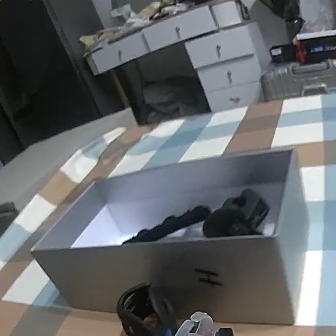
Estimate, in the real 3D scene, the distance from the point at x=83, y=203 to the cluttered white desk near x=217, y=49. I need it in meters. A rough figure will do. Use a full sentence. In the real scene, the point at x=83, y=203 and the cluttered white desk near x=217, y=49 are separated by 1.53 m, point to point.
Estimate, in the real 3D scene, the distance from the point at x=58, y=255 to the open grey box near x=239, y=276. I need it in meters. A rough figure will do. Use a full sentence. In the real scene, the point at x=58, y=255 and the open grey box near x=239, y=276 are separated by 0.13 m, point to point.
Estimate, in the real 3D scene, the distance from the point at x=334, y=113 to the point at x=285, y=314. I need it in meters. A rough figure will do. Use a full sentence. In the real scene, the point at x=334, y=113 and the point at x=285, y=314 are separated by 0.35 m, point to point.
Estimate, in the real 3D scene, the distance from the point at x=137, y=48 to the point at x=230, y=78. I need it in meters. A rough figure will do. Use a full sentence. In the real scene, the point at x=137, y=48 and the point at x=230, y=78 are separated by 0.55 m, point to point.
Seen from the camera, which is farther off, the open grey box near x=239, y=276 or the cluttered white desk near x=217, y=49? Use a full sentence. Of the open grey box near x=239, y=276 and the cluttered white desk near x=217, y=49, the one sitting further away is the cluttered white desk.
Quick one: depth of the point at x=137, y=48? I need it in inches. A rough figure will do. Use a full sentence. The distance from the camera to the point at x=137, y=48 is 70 in.
